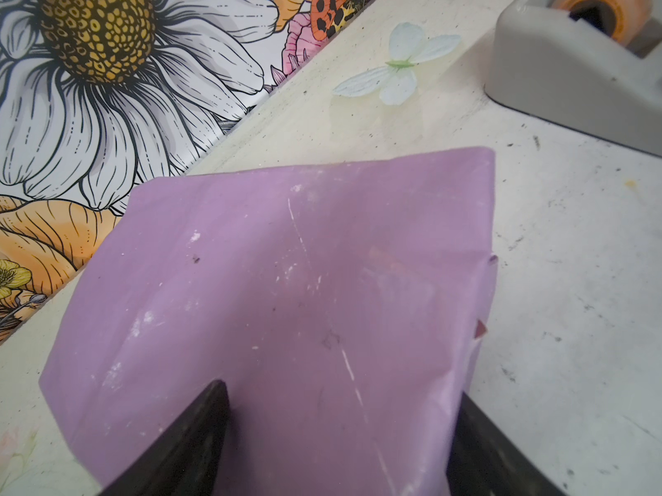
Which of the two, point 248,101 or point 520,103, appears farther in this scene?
point 248,101

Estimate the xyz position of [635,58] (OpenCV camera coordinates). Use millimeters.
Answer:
(152, -88, 135)

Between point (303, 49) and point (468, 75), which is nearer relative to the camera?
point (468, 75)

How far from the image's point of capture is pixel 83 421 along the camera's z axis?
0.114 m

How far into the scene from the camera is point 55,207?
0.306m

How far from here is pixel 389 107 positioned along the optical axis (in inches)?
9.41

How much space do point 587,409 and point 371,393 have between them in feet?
0.354

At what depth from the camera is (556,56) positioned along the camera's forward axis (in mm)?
149

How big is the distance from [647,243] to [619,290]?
27mm

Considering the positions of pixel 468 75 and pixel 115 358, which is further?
pixel 468 75

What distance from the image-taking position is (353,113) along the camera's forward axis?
0.253 meters

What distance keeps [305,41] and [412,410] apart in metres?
0.405

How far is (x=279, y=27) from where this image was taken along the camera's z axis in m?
0.325

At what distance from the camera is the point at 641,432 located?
0.109 metres

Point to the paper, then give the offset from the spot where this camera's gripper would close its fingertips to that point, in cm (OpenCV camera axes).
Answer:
(290, 279), offset (-1.6, -3.7, 1.3)

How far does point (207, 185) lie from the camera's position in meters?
0.153

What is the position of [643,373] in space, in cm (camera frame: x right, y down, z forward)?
(12.8, 4.8, 11.5)
